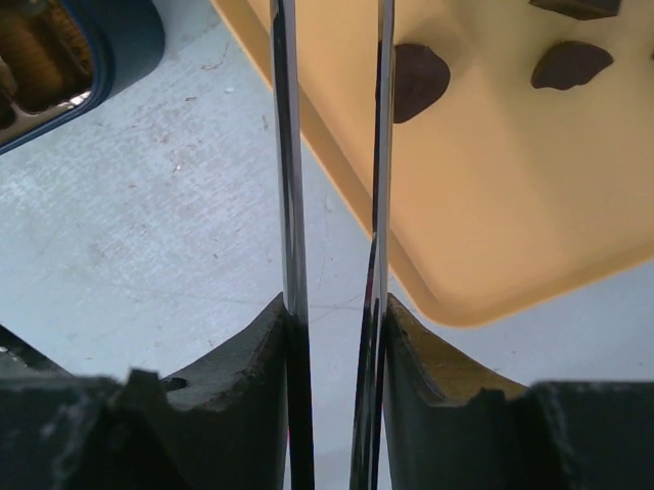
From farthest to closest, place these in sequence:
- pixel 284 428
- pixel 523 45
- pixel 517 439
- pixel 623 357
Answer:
pixel 623 357
pixel 523 45
pixel 284 428
pixel 517 439

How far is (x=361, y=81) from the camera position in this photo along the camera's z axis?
0.205 metres

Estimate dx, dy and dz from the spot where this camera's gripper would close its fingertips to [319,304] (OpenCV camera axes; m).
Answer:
(-0.007, 0.021, 0.137)

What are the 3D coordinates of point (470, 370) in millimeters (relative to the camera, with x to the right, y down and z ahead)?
(26, 23, 80)

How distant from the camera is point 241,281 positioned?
0.278 metres

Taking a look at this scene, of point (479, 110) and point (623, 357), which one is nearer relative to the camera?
point (479, 110)

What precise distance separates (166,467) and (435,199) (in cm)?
21.2

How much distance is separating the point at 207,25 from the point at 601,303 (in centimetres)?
27.8

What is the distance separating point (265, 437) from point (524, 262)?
0.723 feet

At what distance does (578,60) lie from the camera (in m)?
0.185

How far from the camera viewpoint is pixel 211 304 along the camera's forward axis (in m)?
0.290

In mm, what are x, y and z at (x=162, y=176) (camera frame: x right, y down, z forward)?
(-89, -37, 240)

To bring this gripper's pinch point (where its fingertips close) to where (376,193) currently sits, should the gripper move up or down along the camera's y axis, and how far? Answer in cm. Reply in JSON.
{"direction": "up", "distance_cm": 4.6}

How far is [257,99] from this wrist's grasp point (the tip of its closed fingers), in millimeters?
117

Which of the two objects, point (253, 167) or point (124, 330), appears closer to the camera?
point (253, 167)

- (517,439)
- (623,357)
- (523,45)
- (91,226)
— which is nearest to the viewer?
(517,439)

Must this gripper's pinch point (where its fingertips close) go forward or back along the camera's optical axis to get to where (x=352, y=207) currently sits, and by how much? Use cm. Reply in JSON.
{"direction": "forward", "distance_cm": 7.9}

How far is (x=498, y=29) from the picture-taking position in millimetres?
190

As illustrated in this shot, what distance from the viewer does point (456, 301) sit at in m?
0.275

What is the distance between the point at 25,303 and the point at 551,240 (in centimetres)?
33.7

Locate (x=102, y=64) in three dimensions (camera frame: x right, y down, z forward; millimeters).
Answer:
(-78, -63, 154)

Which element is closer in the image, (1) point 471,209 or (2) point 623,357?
(1) point 471,209

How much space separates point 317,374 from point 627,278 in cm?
21.4

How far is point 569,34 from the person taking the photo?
0.622 feet

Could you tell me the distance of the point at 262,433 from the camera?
7.8 cm

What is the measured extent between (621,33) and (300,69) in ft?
0.469

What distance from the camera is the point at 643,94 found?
7.95 inches
